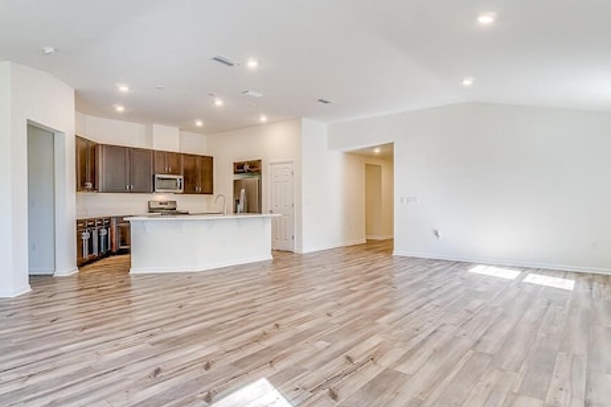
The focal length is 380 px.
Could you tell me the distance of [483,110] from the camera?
272 inches

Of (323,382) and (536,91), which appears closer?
(323,382)

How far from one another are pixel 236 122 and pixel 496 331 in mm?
6777

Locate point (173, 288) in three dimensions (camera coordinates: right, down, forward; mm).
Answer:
(-1710, 1106, 4882)

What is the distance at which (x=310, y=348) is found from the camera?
2.92 m

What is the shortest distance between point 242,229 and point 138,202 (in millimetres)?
3283

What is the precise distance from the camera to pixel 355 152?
979cm

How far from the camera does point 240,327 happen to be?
134 inches

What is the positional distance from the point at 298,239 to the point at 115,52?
513 cm

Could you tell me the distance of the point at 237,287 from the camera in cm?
496

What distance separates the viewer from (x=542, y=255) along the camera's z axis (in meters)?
6.41

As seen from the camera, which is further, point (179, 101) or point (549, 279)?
point (179, 101)

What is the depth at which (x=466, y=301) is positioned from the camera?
432 centimetres

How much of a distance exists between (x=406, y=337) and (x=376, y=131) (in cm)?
585

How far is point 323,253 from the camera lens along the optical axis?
27.4 feet

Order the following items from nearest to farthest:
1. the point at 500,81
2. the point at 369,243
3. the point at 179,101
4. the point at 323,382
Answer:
1. the point at 323,382
2. the point at 500,81
3. the point at 179,101
4. the point at 369,243

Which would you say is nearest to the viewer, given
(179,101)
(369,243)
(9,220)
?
(9,220)

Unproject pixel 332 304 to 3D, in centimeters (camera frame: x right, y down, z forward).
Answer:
(29, 110, 416)

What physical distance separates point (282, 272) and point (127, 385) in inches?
148

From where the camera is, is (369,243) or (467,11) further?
(369,243)

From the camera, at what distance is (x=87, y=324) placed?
3434mm

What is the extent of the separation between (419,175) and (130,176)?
19.6 ft

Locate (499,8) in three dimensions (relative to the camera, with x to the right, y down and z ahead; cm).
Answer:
(155, -156, 316)
